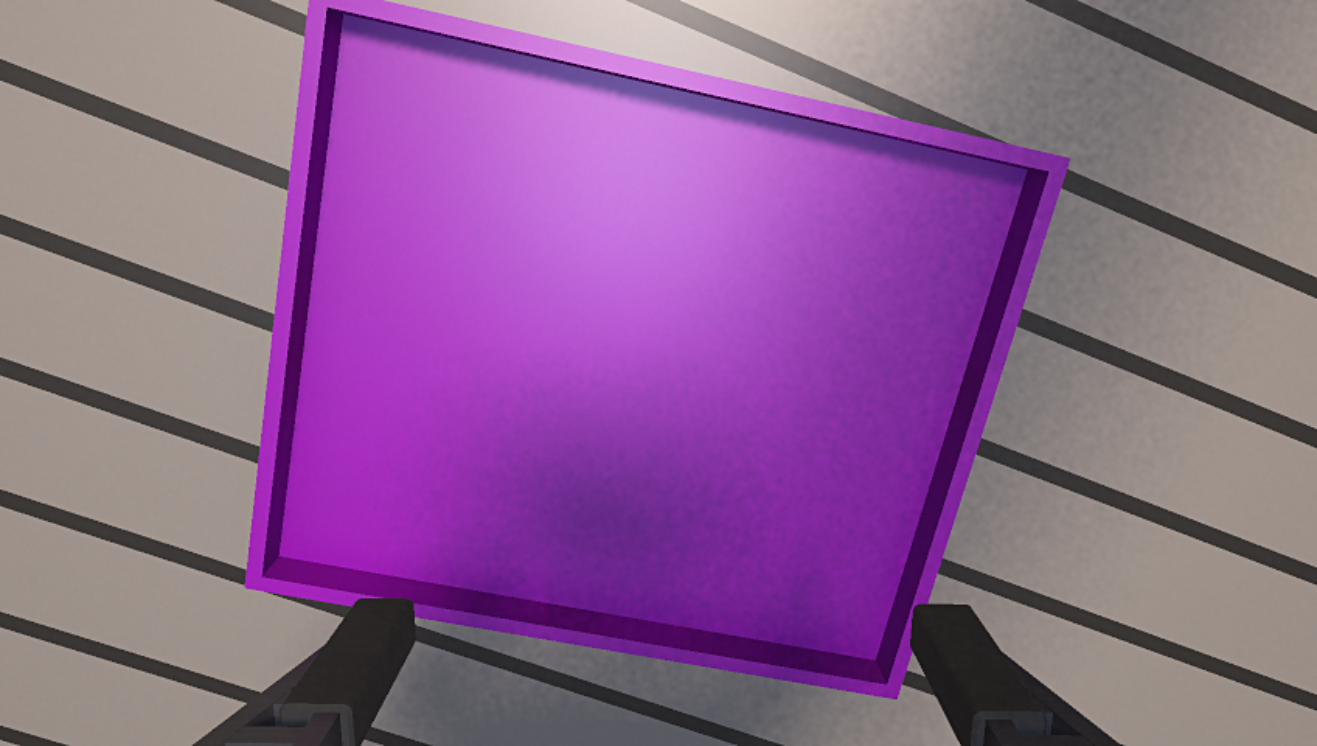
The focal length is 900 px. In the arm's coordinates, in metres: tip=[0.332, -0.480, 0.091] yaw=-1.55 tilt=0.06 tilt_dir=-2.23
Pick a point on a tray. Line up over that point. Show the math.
Tray: pixel (628, 348)
Where the gripper would land: (645, 394)
Offset right in the picture ≈ -0.006 m
Offset up in the picture ≈ 0.014 m
Picture right, in the arm's axes = (cos(yaw), sin(yaw)) = (cos(-1.55), sin(-1.55)) = (0.021, -1.000)
Picture up, in the arm's axes = (-sin(yaw), cos(yaw)) = (1.000, 0.021)
Move = offset right × picture right + offset up × picture up = -0.006 × (0.021, -1.000) + 0.014 × (1.000, 0.021) = (0.014, 0.006) m
Target = tip + move = (0.332, -0.480) + (0.014, 0.006) = (0.346, -0.474) m
Distance to move = √(0.014² + 0.006²) = 0.015 m
Lined up to begin with (within 0.02 m)? 0.015 < 0.02, so yes
